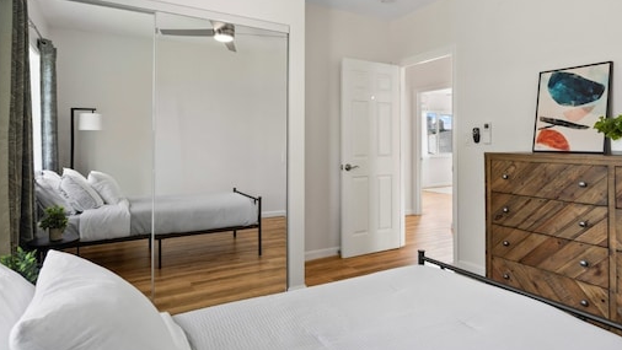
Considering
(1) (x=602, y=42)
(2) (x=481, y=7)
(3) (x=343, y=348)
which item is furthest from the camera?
(2) (x=481, y=7)

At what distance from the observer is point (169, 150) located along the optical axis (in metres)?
2.76

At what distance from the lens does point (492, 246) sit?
2.87m

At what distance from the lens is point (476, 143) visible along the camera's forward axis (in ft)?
11.5

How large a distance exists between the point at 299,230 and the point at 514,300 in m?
1.91

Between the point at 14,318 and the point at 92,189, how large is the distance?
198 centimetres

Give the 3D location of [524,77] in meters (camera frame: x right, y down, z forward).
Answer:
(1.77, -0.81, 3.13)

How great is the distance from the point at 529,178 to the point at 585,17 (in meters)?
1.29

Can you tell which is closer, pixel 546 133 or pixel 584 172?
pixel 584 172

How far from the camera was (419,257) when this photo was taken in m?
2.12

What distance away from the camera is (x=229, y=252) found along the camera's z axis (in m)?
3.09

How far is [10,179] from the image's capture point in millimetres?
2286

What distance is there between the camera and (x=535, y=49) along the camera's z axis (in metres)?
3.05

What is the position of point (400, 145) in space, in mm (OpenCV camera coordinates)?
(1058, -353, 4535)

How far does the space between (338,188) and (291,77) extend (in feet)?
5.08

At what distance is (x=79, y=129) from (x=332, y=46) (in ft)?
8.51

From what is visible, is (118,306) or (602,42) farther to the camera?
(602,42)

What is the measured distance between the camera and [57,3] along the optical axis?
2391 mm

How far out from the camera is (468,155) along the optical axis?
3.60 meters

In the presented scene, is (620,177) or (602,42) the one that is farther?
(602,42)

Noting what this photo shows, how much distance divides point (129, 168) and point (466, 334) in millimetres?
2427

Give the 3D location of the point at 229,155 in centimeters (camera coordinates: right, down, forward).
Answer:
(-63, -15, 297)

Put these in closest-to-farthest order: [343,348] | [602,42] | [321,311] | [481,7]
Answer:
[343,348] → [321,311] → [602,42] → [481,7]
